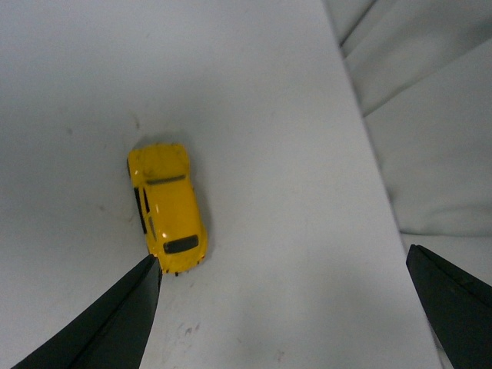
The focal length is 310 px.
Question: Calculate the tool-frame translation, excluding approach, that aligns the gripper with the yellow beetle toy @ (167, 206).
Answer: Shift 6.4 cm to the left and 4.9 cm down.

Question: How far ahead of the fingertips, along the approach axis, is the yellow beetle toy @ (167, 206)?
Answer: 10.4 cm along the approach axis.

